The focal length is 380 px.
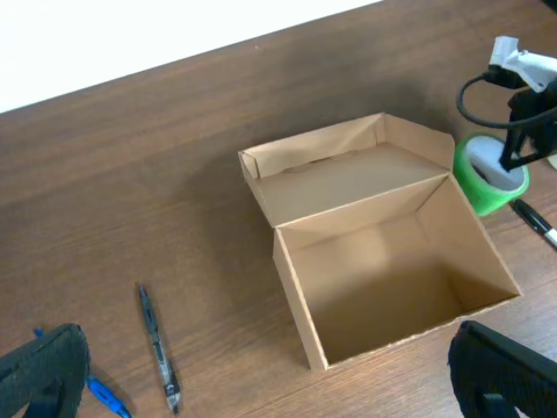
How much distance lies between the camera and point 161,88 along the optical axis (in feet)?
1.795

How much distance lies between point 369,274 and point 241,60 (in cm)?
36.5

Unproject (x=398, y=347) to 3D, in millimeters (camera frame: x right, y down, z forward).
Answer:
(131, 152, 411)

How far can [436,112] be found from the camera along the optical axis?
0.537 meters

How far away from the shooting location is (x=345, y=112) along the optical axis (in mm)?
535

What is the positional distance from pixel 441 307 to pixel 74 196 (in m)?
0.466

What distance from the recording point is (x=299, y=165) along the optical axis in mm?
486

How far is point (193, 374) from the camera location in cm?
39.8

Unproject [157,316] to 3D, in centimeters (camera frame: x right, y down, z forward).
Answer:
(-13.6, 12.1, 42.1)

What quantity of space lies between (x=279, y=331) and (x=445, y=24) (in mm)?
543

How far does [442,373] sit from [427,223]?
165 millimetres

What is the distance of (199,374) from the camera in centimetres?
39.8

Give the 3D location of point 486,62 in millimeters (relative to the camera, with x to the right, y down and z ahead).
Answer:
(319, -225, 577)

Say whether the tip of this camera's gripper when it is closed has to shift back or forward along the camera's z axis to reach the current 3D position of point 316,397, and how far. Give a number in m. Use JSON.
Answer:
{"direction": "forward", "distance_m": 0.296}

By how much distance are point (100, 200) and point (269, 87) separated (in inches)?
11.05

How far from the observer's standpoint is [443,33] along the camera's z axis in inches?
23.59

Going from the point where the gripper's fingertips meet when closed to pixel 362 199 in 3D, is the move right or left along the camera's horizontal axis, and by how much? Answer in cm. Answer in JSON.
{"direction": "right", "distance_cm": 8.4}

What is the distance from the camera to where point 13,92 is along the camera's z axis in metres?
0.507

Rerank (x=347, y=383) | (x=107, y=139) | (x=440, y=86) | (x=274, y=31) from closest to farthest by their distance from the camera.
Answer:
(x=347, y=383), (x=107, y=139), (x=440, y=86), (x=274, y=31)

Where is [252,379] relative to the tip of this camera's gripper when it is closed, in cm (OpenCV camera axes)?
(-2.6, 14.6, 30.2)

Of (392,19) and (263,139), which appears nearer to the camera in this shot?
(263,139)

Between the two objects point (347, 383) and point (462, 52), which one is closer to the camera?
point (347, 383)

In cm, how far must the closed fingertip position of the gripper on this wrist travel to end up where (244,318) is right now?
34.0

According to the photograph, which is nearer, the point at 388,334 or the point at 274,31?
the point at 388,334

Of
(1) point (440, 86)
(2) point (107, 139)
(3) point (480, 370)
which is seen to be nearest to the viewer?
(3) point (480, 370)

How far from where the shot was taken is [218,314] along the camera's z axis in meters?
0.423

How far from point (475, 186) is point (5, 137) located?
0.606 meters
